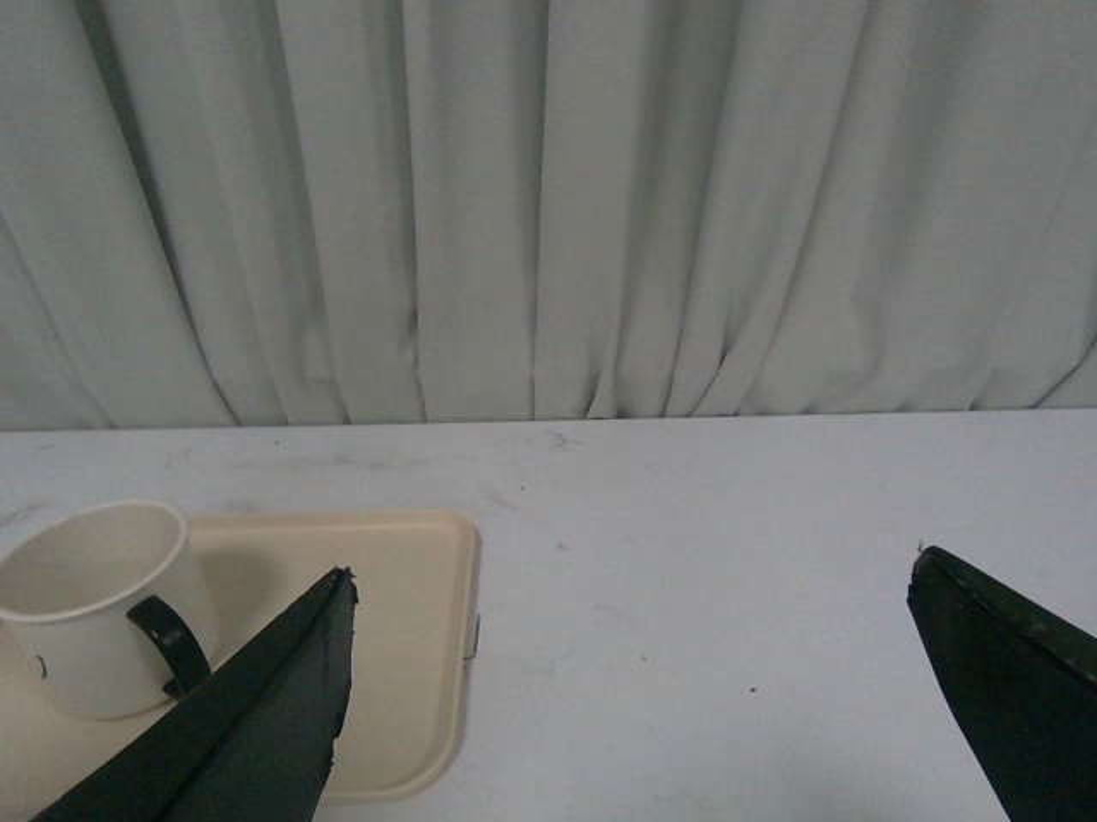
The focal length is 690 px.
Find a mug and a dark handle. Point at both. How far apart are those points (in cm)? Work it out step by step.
Mug: pixel (74, 574), depth: about 39.8 cm
Dark handle: pixel (158, 620), depth: about 33.8 cm
Offset across the image: about 8.5 cm
Depth offset = 39.8 - 33.8 = 6.0 cm
Total distance = sqrt(offset across the image^2 + depth offset^2) = sqrt(8.5^2 + 6.0^2) = 10.4 cm
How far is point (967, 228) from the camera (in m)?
0.522
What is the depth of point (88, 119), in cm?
46.9
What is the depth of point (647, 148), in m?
0.489
